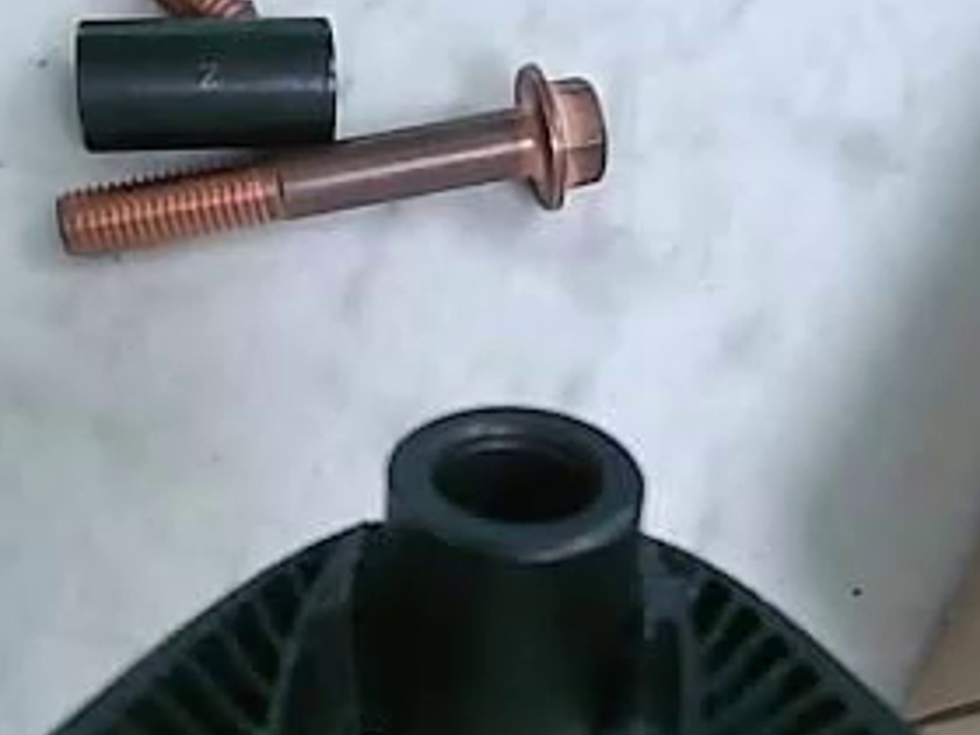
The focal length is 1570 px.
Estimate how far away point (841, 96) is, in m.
0.234
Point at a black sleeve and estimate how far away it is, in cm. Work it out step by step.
Position in the image: (505, 719)
Edges: (379, 650), (637, 667)
Apparent span = √((637 - 379)² + (667 - 650)²) = 259 px
Physical span ≈ 2.0 cm
Distance = focal length × physical span / apparent span = 1570 × 2.0 / 259 = 12.1 cm
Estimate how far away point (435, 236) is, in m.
0.216
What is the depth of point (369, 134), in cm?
21.0
